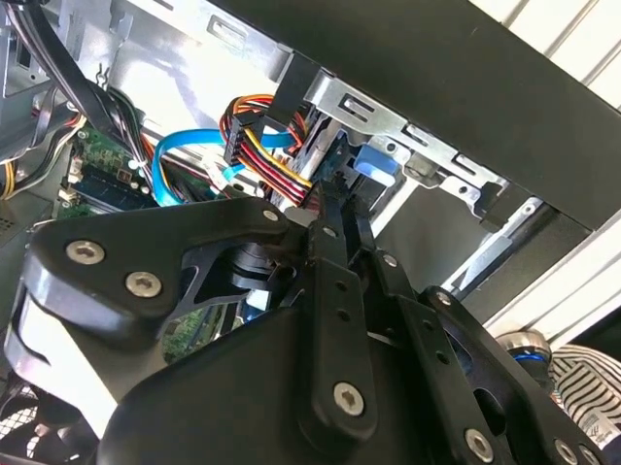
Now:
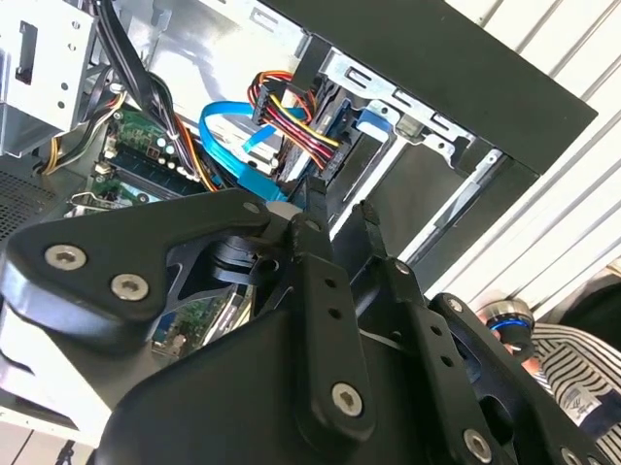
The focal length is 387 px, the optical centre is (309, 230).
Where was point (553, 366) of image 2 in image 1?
[570, 388]
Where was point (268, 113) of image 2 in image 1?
[243, 151]
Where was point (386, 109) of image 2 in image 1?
[393, 145]
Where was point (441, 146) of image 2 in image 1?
[463, 190]
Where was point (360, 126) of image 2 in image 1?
[358, 167]
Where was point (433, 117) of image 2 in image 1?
[456, 159]
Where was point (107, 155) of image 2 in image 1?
[71, 180]
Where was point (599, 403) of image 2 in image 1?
[618, 432]
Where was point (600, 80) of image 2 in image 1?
out of view
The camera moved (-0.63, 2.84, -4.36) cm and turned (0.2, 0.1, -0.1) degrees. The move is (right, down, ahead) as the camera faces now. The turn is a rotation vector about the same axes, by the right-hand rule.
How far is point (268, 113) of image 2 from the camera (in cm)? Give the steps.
In image 1: (243, 151)
Lens distortion: small
Without the rotation = (243, 151) rotated by (-0.2, -0.1, 0.1) degrees = (242, 152)
Parallax in y = 152 - 113 = 39 px
Pixels from centre = 152 - 230 = -78 px
Depth = (focal length · move down - pixels from centre · move ahead) / parallax = (387 · 2.84 - (-78) · (-4.36)) / 39 = (1099.08 - 340.08) / 39 = 759 / 39 = 19.5 cm
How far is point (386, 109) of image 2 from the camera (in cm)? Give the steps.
In image 1: (393, 145)
Lens distortion: small
Without the rotation = (393, 145) rotated by (-0.2, -0.1, 0.1) degrees = (392, 147)
Parallax in y = 147 - 109 = 38 px
Pixels from centre = 147 - 230 = -83 px
Depth = (focal length · move down - pixels from centre · move ahead) / parallax = (387 · 2.84 - (-83) · (-4.36)) / 38 = (1099.08 - 361.88) / 38 = 737.2 / 38 = 19.4 cm
